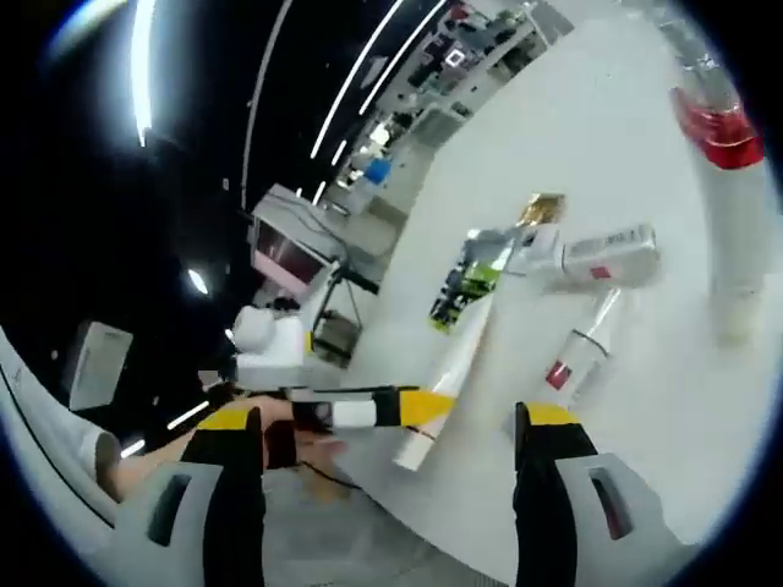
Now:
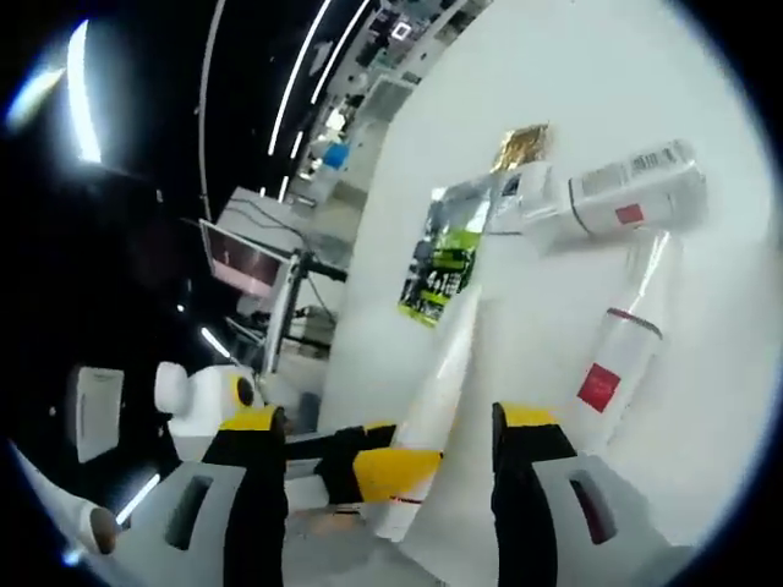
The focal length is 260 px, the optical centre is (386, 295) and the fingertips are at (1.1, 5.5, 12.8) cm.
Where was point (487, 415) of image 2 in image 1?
[482, 403]
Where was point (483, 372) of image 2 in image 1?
[483, 372]
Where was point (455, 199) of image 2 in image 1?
[485, 241]
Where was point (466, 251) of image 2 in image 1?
[488, 283]
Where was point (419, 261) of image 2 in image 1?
[449, 285]
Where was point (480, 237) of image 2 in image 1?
[499, 274]
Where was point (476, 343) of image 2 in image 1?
[483, 350]
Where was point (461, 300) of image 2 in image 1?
[472, 313]
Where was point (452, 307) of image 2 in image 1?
[464, 318]
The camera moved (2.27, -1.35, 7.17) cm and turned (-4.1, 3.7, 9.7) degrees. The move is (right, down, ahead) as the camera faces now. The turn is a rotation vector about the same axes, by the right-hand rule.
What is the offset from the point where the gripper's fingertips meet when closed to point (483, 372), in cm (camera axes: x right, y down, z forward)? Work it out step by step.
Same point in image 1: (483, 372)
Lens distortion: small
With the camera's turn undone = (483, 372) rotated by (4.1, -3.7, -9.7) degrees = (472, 335)
Disparity in y = 335 - 372 = -37 px
Pixels from centre = 335 - 295 = 40 px
Depth = (focal length · move down - pixels from centre · move ahead) / disparity = (260 · (-1.35) - 40 · 7.17) / (-37) = (-351 - 286.8) / (-37) = -637.8 / (-37) = 17.2 cm
Right of the camera ≈ 7.0 cm
Down from the camera ≈ 5.5 cm
Offset = (right, down, depth) - fingertips = (7.0, 5.5, 17.2) - (1.1, 5.5, 12.8) = (5.9, 0.0, 4.4) cm
Is that point where the fingertips would close? no
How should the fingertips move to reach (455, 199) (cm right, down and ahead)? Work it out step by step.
Same point in image 1: (485, 241)
Lens distortion: small
With the camera's turn undone = (485, 241) rotated by (4.1, -3.7, -9.7) degrees = (456, 208)
Disparity in y = 208 - 199 = 9 px, too small to triangulate
Estimated depth ≈ 26.1 cm
Right of the camera ≈ 7.5 cm
Down from the camera ≈ -10.3 cm
Offset = (right, down, depth) - fingertips = (7.5, -10.3, 26.1) - (1.1, 5.5, 12.8) = (6.4, -15.8, 13.3) cm
Is that point where the fingertips would close? no
